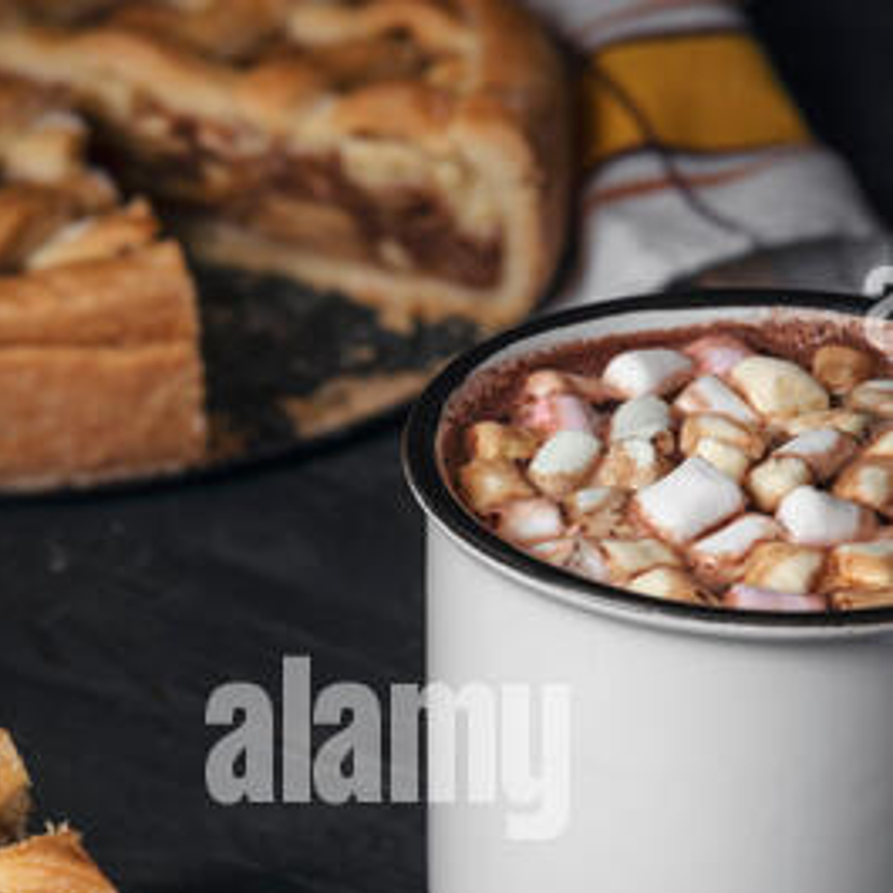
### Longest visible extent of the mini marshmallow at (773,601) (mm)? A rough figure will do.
14 millimetres

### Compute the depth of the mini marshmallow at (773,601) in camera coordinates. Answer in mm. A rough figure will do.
549 millimetres

